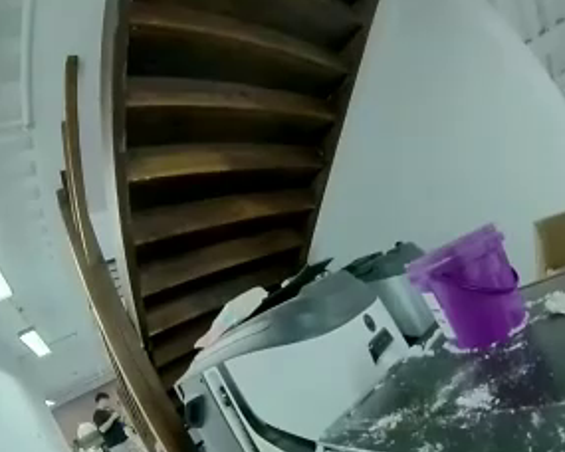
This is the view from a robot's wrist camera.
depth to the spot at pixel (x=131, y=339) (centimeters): 143
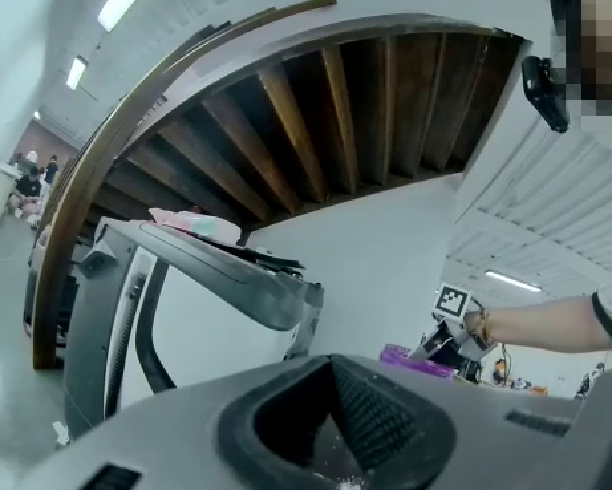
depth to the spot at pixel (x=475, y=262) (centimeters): 295
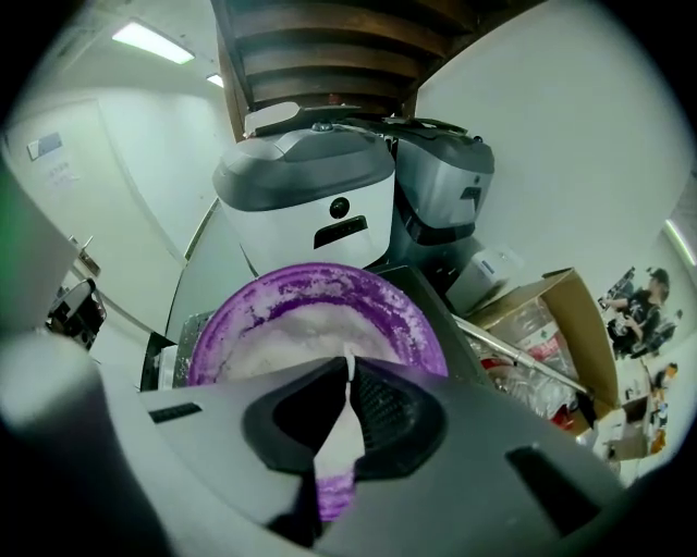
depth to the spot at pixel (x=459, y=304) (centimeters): 75
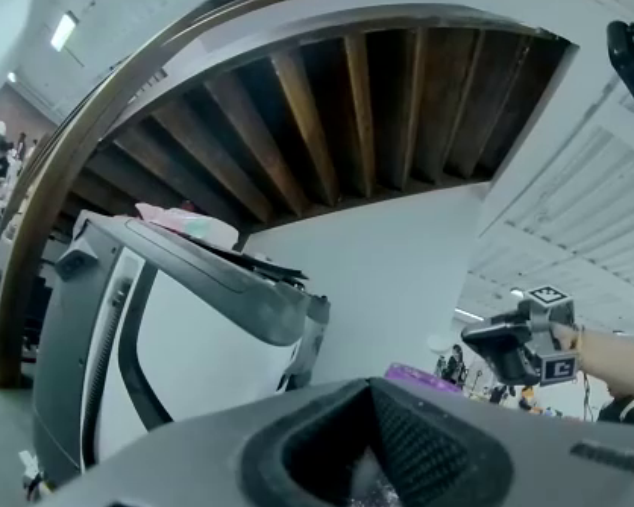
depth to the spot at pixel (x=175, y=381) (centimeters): 37
